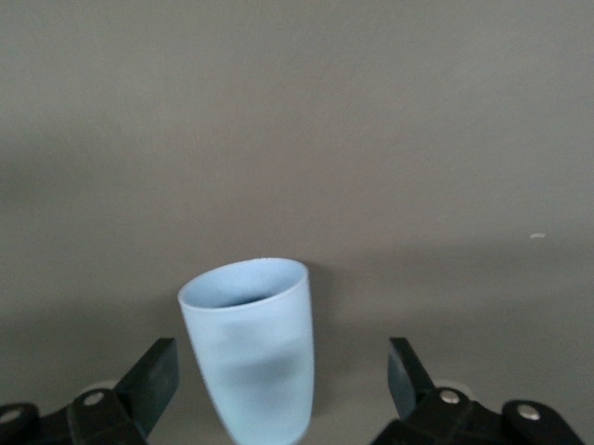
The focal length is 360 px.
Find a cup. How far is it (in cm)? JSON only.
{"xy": [246, 310], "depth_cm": 20.6}
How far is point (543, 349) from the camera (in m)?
0.276
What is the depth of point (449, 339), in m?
0.275
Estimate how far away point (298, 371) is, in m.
0.234
